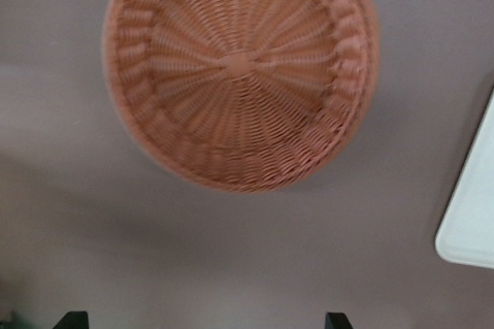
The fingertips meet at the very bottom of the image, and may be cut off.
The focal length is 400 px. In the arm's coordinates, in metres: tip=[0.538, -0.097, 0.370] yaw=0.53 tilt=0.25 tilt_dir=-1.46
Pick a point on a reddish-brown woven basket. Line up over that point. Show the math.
Reddish-brown woven basket: pixel (242, 42)
Going straight down, the gripper lands at: (258, 119)
Gap right in the picture ≈ -0.020 m
Gap up in the picture ≈ 0.091 m
Picture right, in the arm's axes = (cos(yaw), sin(yaw)) = (cos(0.53), sin(0.53)) = (0.863, 0.506)
Picture up, in the arm's axes = (-sin(yaw), cos(yaw)) = (-0.506, 0.863)
Move = gap right × picture right + gap up × picture up = -0.020 × (0.863, 0.506) + 0.091 × (-0.506, 0.863) = (-0.063, 0.068) m
Target = tip + move = (0.538, -0.097) + (-0.063, 0.068) = (0.475, -0.029) m
Distance to move = √((-0.063)² + 0.068²) = 0.093 m
Lined up to begin with (within 0.02 m)? 0.093 ≥ 0.02, so no
